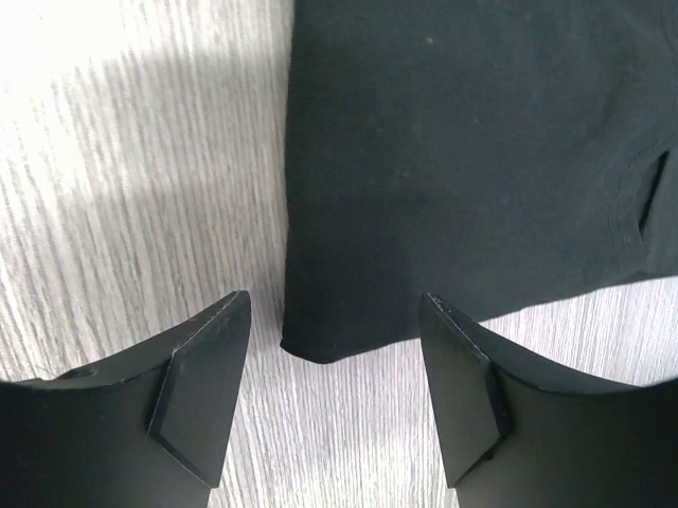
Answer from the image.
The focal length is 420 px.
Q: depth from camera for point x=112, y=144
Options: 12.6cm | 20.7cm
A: 12.6cm
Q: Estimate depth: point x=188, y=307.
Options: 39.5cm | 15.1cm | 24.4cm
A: 15.1cm
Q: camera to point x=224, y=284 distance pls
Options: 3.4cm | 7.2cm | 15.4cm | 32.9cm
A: 15.4cm
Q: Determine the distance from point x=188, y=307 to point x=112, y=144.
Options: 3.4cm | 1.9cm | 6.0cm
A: 6.0cm
